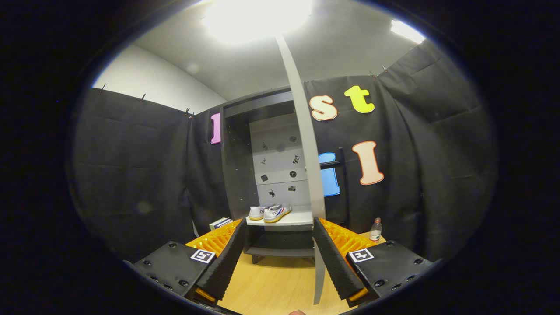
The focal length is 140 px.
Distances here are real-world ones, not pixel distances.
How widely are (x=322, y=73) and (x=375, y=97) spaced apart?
0.88m

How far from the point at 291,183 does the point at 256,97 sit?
562 millimetres

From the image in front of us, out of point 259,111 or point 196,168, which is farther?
point 196,168

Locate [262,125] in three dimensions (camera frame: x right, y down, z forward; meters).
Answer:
(-0.135, -0.272, 0.872)

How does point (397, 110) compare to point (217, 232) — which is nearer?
point (217, 232)

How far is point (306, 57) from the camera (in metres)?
1.37

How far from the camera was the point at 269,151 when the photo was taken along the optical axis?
0.85 metres

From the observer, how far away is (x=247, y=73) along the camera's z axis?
5.783 ft

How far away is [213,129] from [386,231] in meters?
1.69

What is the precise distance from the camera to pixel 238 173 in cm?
67.7

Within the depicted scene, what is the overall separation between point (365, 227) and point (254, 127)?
1.10 meters

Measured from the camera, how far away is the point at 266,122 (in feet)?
2.85

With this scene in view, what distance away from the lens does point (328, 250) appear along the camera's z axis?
0.306 feet

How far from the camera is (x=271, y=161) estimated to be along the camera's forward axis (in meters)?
0.84

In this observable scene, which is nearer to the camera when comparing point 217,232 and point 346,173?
point 217,232

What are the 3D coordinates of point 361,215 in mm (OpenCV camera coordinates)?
(530, 407, 813)

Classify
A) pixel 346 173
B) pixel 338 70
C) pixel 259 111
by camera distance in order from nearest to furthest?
pixel 259 111, pixel 346 173, pixel 338 70

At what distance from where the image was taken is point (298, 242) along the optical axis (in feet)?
1.97

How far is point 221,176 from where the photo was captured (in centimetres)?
100.4

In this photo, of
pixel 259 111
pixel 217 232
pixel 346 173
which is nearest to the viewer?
pixel 217 232

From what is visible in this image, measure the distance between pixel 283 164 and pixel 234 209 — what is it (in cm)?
39.7

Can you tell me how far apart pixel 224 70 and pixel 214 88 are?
49.3 centimetres

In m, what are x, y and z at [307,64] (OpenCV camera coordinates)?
(0.307, -1.449, 1.386)
